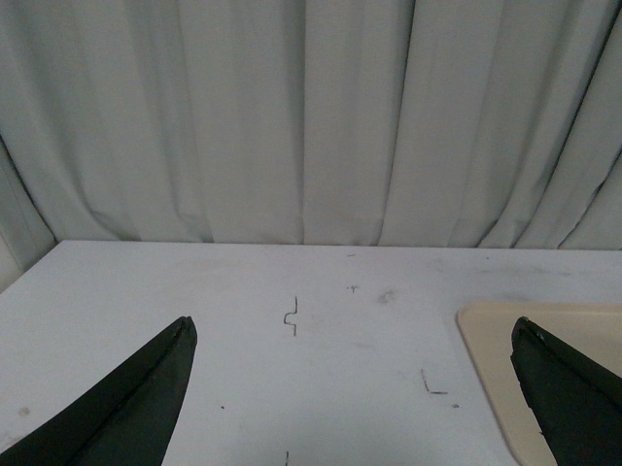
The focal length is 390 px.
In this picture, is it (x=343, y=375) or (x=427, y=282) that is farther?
(x=427, y=282)

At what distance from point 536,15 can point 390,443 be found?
0.47 meters

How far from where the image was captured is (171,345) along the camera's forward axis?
85mm

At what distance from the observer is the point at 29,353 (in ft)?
1.41

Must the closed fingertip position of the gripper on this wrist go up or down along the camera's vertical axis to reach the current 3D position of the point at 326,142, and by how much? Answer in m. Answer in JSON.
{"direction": "up", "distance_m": 0.144}

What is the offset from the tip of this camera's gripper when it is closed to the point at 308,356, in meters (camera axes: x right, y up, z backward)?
(-0.011, -0.109, -0.326)

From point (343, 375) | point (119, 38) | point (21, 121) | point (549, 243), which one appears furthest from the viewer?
point (549, 243)

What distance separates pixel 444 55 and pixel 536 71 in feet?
0.39

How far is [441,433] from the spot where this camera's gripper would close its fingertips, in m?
0.31

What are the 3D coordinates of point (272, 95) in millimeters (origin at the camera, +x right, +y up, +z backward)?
(-46, 174, -470)

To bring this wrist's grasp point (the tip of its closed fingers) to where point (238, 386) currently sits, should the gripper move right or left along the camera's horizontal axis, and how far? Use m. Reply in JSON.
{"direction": "left", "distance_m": 0.082}

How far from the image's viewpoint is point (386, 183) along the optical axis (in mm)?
535

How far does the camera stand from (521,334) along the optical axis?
0.10 m

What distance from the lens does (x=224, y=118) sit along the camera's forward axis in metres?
0.48

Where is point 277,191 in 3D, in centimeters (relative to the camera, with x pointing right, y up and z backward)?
(-4.7, 6.6, -54.7)

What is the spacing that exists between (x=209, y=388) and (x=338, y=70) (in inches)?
14.79

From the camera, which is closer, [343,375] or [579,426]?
[579,426]

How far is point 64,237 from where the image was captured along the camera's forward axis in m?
0.63

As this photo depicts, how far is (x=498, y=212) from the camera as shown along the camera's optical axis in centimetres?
57.2

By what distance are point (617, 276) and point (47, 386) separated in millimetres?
740

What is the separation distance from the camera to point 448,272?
563 millimetres

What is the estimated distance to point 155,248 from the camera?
0.62 meters

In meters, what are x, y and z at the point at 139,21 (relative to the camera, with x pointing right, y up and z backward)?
(-0.191, 0.242, -0.429)

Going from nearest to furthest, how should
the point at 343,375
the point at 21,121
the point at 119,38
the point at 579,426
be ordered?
the point at 579,426 → the point at 343,375 → the point at 119,38 → the point at 21,121

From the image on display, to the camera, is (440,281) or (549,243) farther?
(549,243)

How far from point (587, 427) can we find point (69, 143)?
0.61 meters

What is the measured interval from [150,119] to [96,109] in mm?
71
